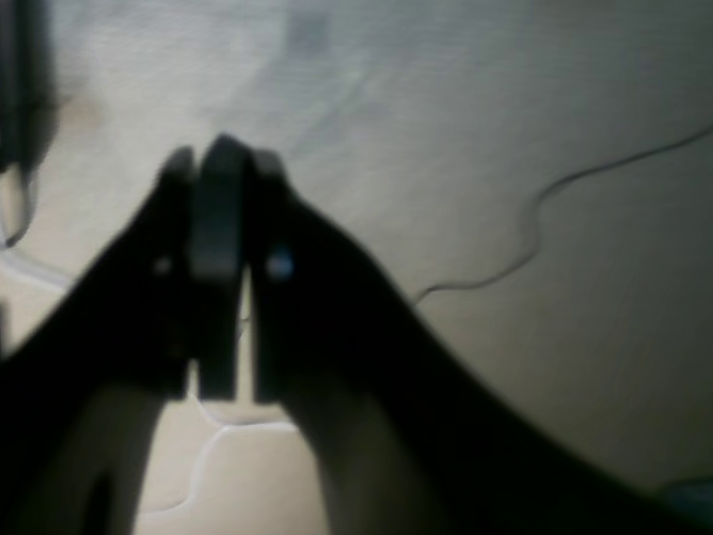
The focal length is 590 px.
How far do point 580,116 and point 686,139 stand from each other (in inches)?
2.63

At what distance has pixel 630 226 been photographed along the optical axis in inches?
15.39

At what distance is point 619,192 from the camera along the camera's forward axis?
14.82 inches

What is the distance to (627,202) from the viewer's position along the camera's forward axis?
0.380m

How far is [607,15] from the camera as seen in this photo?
0.315 m

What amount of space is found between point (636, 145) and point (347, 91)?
0.171 meters

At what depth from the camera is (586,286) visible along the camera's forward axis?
41.3 cm

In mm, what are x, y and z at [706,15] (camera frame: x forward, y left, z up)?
(327, -171, 127)

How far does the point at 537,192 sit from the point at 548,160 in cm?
2.2

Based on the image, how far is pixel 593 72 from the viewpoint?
33.3 cm

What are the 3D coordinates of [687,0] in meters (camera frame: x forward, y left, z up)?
(0.319, -0.159, 0.132)

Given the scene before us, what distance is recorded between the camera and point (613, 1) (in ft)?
1.019

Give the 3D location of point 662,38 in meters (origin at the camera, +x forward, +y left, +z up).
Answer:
(0.329, -0.152, 0.117)

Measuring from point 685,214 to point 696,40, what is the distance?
0.105 metres

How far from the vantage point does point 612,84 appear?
340 millimetres

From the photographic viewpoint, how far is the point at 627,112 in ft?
1.154
